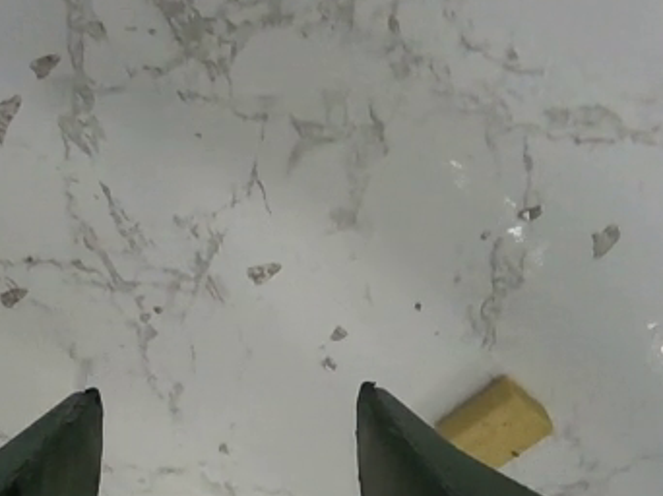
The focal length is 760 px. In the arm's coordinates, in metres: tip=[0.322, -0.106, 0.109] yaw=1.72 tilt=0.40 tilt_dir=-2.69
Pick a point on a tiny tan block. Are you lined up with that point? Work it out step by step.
Tiny tan block: at (499, 421)
Where the gripper would land: (270, 217)
Gap right in the picture: about 0.077 m
Gap up in the picture: about -0.066 m
Picture right, in the arm's axes = (cos(yaw), sin(yaw)) = (cos(1.72), sin(1.72)) = (-0.149, 0.989)
Picture up, in the arm's axes = (-sin(yaw), cos(yaw)) = (-0.989, -0.149)
Move = gap right * picture right + gap up * picture up = 0.077 * (-0.149, 0.989) + (-0.066) * (-0.989, -0.149) = (0.054, 0.086) m
Target = tip + move = (0.322, -0.106) + (0.054, 0.086) = (0.376, -0.020) m
Length of the move = sqrt(0.054^2 + 0.086^2) = 0.102 m
Lined up (within 0.02 m)? 0.102 >= 0.02, so no
